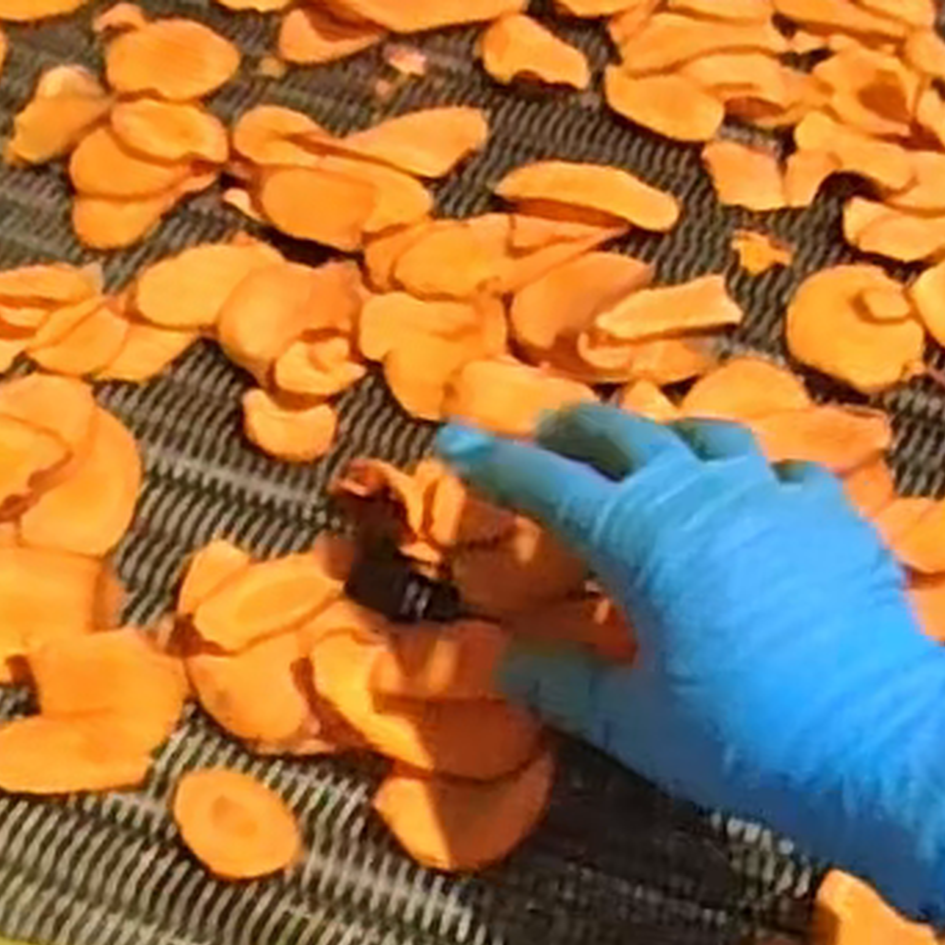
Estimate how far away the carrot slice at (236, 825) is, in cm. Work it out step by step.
Edge pixels: (174, 824), (298, 825)
True span ≈ 3.5 cm
Apparent span = √((298 - 174)² + (825 - 824)²) = 124 px
Focal length ≈ 1550 px
Depth = focal length × true span / apparent span = 1550 × 3.5 / 124 = 43.8 cm
